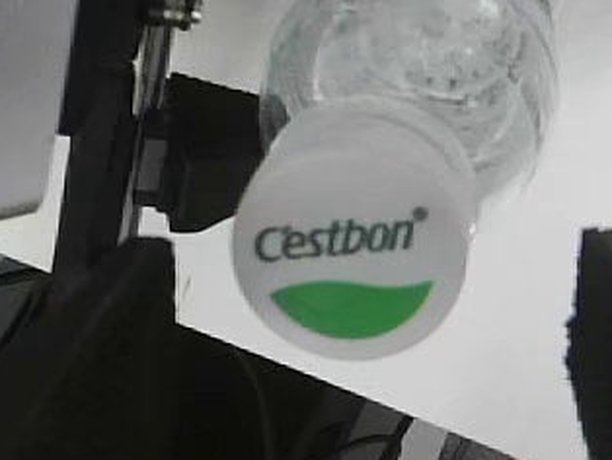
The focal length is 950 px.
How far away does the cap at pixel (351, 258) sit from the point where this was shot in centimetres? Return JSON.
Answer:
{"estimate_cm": 12.1}
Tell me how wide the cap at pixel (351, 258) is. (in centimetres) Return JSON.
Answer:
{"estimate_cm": 2.9}
